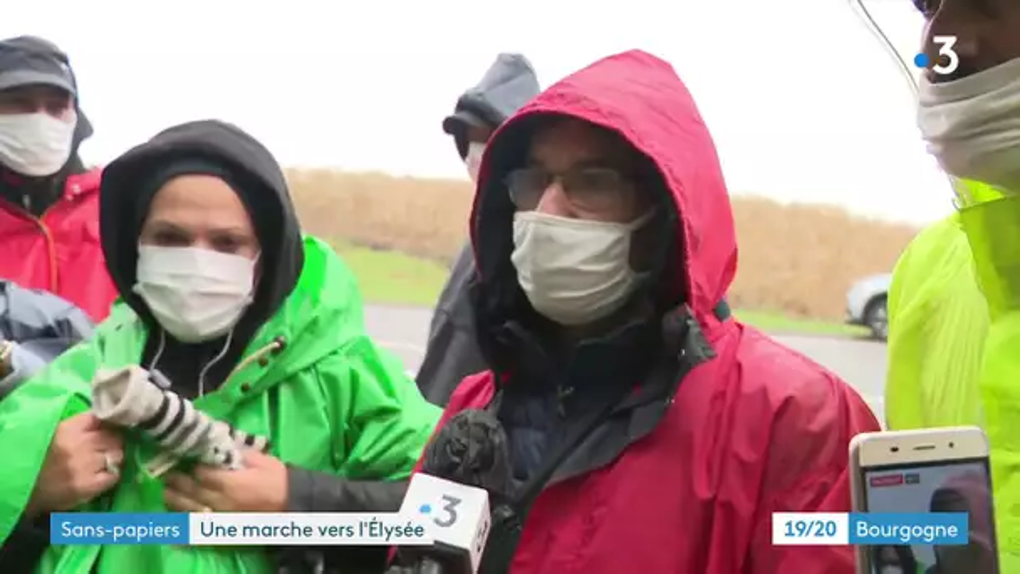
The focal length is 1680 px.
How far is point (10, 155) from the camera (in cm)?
271.7
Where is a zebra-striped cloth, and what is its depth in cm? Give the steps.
Pixel: (168, 420)
Endpoints: (93, 381), (267, 450)
Span in pixels = √((267 − 93)² + (450 − 381)²) = 187 px
Real span ≈ 20.8 cm
Distance = focal length × real span / span in pixels = 1680 × 20.8 / 187 = 186.9 cm
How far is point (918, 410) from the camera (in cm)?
174.2
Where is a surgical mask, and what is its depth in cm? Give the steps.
Pixel: (574, 266)
Endpoints: (514, 249), (638, 284)
Span in pixels = √((638 − 514)² + (284 − 249)²) = 129 px
Real span ≈ 13.4 cm
Distance = focal length × real span / span in pixels = 1680 × 13.4 / 129 = 174.5 cm
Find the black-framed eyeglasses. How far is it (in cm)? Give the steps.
Pixel: (572, 185)
Endpoints: (504, 182), (633, 190)
Span in pixels = √((633 − 504)² + (190 − 182)²) = 129 px
Real span ≈ 13.5 cm
Distance = focal length × real span / span in pixels = 1680 × 13.5 / 129 = 175.8 cm
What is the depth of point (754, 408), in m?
1.64
